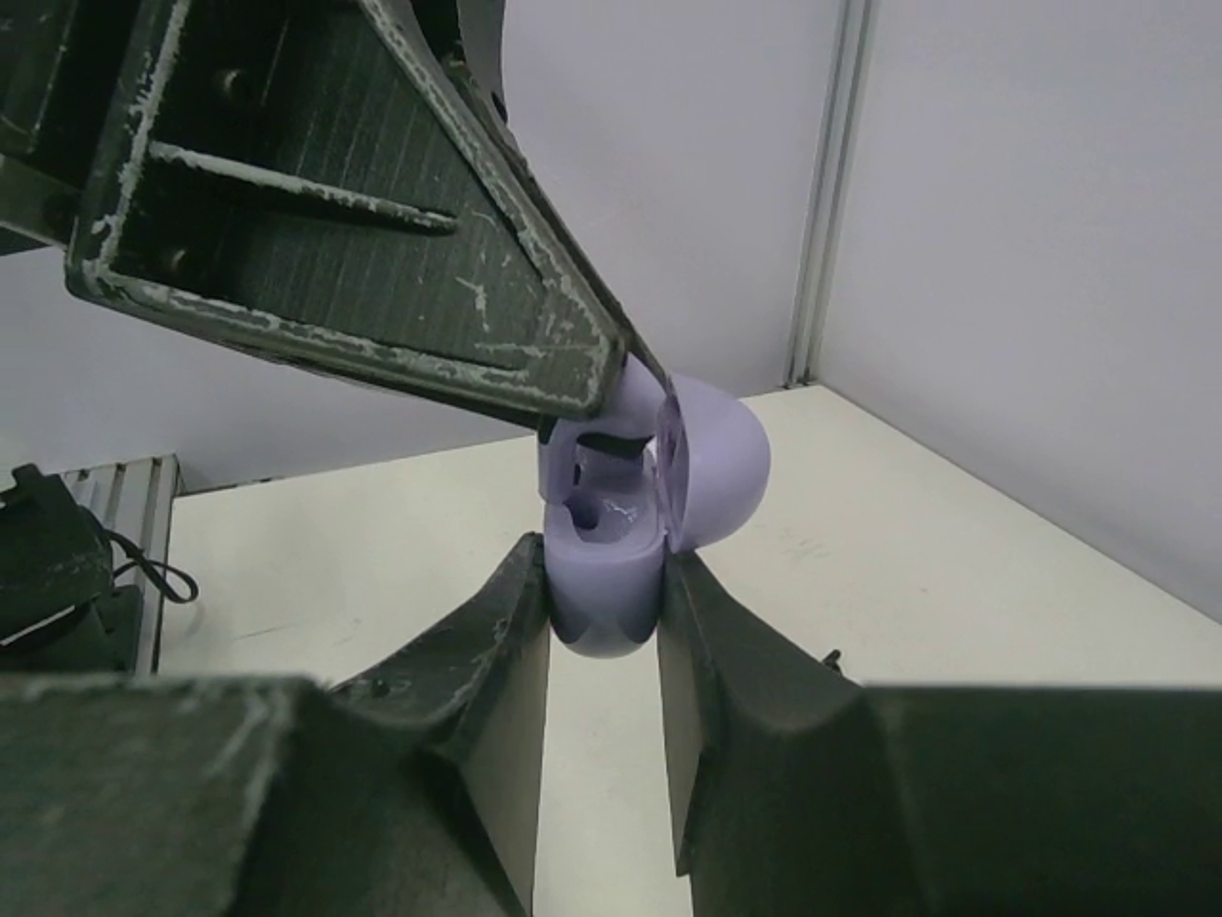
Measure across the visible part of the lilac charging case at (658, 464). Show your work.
Physical size ≈ 4.5 cm
Edges: (552, 592), (719, 391)
Size in the image = √((719 − 552)² + (592 − 391)²) = 261 px
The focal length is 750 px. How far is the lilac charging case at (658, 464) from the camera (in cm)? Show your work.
Distance = focal length × physical size / size in the image = 750 × 4.5 / 261 = 12.9 cm
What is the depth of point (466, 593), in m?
0.545
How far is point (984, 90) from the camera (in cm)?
66.2
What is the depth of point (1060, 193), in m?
0.614
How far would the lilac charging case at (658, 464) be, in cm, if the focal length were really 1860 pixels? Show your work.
Distance = focal length × physical size / size in the image = 1860 × 4.5 / 261 = 32.1 cm
